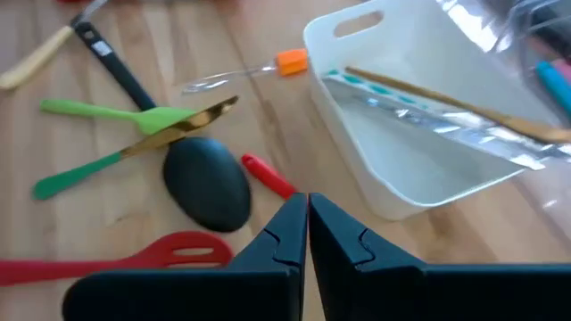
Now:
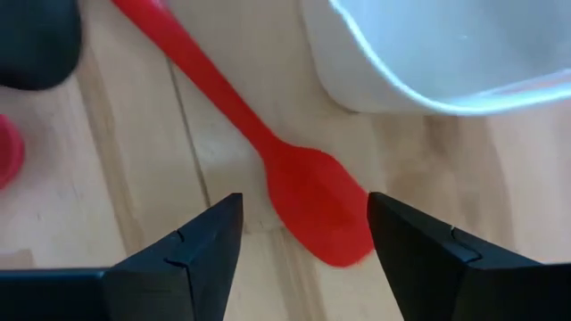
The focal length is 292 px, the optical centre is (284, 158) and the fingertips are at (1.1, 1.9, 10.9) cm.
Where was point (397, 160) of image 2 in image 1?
[422, 244]
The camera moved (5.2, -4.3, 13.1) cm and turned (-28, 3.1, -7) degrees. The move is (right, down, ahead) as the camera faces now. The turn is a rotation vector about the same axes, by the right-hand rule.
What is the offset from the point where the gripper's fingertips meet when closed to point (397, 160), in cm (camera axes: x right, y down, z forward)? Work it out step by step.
Same point in image 1: (422, 244)
Lens distortion: small
Without the rotation = (422, 244) rotated by (28, -3.1, 7) degrees = (397, 113)
Shift in y = 113 - 160 = -47 px
Pixels from centre = 113 - 158 = -45 px
Depth = (focal length * move down - pixels from centre * move ahead) / shift = (292 * (-4.3) - (-45) * 13.1) / (-47) = (-1255.6 - (-589.5)) / (-47) = -666.1 / (-47) = 14.2 cm
Right of the camera = (x - centre x) * depth / focal length = (397 - 284) * 14.2 / 292 = 5.5 cm
Down from the camera = (y - centre y) * depth / focal length = (160 - 158) * 14.2 / 292 = 0.1 cm
From the fingertips = (right, down, depth) - fingertips = (5.5, 0.1, 14.2) - (1.1, 1.9, 10.9) = (4.4, -1.8, 3.3) cm
Would closing now pinch that exact spot? no
